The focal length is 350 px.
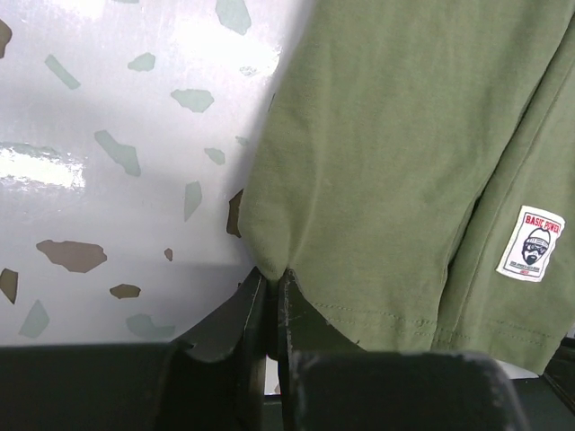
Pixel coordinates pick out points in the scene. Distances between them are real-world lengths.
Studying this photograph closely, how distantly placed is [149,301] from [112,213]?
0.038 m

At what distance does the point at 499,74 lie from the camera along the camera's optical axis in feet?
0.529

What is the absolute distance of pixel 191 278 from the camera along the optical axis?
14.0cm

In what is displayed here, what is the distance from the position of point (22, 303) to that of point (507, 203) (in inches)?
8.42

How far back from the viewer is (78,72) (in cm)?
10.7

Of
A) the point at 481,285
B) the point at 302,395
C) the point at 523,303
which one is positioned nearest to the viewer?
the point at 302,395

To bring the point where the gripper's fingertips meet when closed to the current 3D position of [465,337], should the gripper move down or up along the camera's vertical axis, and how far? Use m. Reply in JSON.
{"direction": "down", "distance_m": 0.039}

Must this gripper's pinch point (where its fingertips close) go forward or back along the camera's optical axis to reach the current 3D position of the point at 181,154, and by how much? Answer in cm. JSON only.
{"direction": "back", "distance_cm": 2.3}

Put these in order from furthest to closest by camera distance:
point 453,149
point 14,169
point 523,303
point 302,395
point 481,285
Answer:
point 523,303
point 481,285
point 453,149
point 14,169
point 302,395

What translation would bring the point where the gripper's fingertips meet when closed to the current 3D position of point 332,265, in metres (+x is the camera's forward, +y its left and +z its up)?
(0.008, -0.026, 0.004)

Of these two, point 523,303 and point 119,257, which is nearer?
point 119,257

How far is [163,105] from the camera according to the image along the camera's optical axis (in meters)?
0.119

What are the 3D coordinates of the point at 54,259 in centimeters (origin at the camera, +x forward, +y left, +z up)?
(12.0, 8.3, -1.4)

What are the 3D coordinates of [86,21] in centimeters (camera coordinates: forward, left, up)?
(10.4, 6.2, 5.9)

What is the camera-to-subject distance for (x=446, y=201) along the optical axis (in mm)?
169

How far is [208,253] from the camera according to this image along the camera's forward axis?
0.140 meters

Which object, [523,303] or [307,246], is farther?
[523,303]

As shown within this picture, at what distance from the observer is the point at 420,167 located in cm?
15.9

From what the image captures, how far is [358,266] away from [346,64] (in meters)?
0.086

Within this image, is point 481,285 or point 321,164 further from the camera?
point 481,285

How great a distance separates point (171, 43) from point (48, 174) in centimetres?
5.8

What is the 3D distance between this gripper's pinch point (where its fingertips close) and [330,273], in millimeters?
26

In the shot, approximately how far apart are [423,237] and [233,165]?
3.84 inches

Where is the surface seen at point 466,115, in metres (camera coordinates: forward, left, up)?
(0.161, -0.080, 0.048)

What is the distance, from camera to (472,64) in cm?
15.6

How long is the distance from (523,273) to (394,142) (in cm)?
12.3

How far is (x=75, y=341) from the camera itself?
0.131 metres
